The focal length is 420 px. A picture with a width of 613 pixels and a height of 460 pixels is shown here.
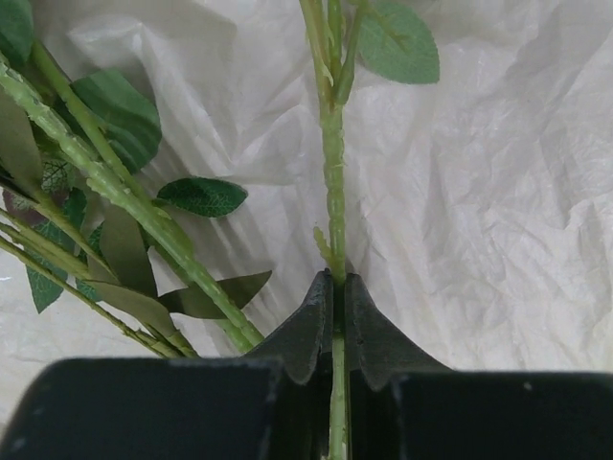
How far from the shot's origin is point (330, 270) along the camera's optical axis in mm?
146

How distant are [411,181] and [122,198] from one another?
0.091 m

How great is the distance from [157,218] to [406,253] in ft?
0.274

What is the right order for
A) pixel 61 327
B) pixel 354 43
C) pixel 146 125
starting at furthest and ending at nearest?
1. pixel 61 327
2. pixel 146 125
3. pixel 354 43

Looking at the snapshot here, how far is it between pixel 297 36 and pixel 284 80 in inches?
0.54

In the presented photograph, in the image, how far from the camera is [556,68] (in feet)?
0.400

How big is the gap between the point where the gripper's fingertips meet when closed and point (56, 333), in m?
0.110

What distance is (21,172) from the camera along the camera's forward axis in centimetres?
12.6

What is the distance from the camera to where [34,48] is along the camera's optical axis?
123mm

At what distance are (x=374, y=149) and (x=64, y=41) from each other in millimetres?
100

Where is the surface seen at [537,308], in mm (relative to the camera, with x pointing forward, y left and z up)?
(142, -84, -28)

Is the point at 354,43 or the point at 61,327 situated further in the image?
the point at 61,327

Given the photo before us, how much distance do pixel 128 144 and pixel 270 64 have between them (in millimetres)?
52

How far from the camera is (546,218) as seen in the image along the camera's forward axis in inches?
5.22

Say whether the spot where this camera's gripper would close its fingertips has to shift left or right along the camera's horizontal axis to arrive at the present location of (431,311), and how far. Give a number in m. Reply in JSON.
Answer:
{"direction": "right", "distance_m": 0.034}

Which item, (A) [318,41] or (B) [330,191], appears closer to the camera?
(A) [318,41]

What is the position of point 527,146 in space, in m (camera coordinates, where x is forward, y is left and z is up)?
(0.129, -0.072, 0.027)

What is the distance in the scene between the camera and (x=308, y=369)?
70 mm

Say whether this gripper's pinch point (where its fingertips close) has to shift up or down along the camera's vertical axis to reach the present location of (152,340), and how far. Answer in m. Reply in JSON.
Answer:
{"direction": "down", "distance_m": 0.021}

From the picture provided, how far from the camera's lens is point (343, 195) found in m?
0.139

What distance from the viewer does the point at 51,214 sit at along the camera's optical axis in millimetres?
135

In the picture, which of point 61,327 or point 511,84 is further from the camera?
point 61,327

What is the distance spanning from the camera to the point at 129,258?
13.9cm

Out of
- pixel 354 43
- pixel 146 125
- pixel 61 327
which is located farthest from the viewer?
pixel 61 327

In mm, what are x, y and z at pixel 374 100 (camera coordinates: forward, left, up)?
(130, -22, 41)

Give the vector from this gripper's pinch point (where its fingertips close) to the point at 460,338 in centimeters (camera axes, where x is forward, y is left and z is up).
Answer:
(0.2, -4.5, -2.2)

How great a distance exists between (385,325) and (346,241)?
0.052 m
